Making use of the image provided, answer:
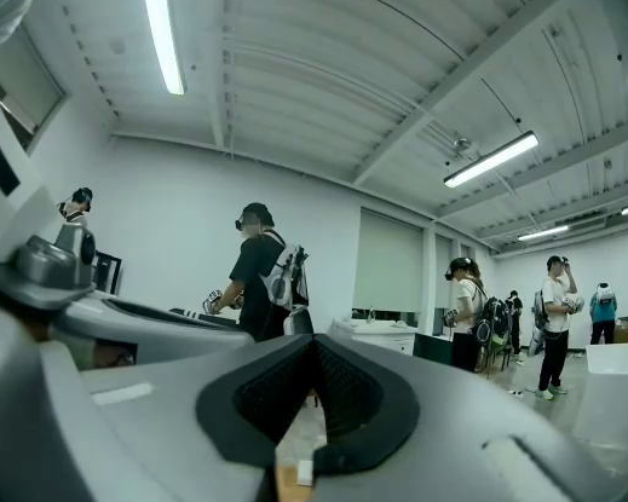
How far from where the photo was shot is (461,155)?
1.691m

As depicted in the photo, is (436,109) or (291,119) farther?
(291,119)

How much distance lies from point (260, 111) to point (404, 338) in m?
3.135

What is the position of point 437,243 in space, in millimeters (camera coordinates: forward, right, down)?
(3306, 2514, -136)

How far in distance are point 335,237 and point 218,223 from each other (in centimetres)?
152.2

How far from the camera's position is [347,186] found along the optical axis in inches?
106.90

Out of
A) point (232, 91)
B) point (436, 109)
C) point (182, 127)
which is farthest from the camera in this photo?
point (182, 127)

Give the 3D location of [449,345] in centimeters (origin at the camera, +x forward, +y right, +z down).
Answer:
(195.7, 180.1, 127.3)

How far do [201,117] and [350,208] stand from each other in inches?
92.25

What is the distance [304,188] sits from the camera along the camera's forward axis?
2.469 meters

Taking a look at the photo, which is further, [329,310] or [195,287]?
[329,310]

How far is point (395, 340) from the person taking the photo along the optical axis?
6.434 ft

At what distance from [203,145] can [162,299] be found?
1.948m

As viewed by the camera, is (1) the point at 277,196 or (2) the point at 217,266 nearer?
(2) the point at 217,266

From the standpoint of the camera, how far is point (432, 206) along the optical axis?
2.933 m

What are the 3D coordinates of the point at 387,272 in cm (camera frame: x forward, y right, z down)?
(280.9, 118.5, 35.5)

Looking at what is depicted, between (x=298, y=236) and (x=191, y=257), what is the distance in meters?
1.307

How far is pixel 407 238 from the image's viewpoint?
10.083ft

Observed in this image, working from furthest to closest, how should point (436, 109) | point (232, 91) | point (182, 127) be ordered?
point (182, 127) → point (232, 91) → point (436, 109)

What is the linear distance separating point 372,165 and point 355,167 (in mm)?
428

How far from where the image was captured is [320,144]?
209.1cm

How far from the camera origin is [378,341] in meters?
1.895

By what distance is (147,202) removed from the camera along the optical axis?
176.1 centimetres
